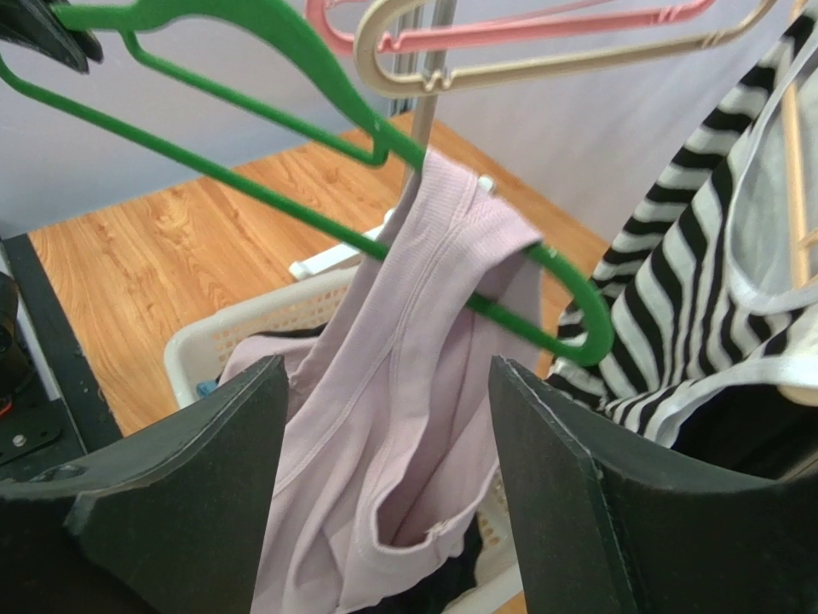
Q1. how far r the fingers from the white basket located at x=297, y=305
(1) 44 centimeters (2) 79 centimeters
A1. 1

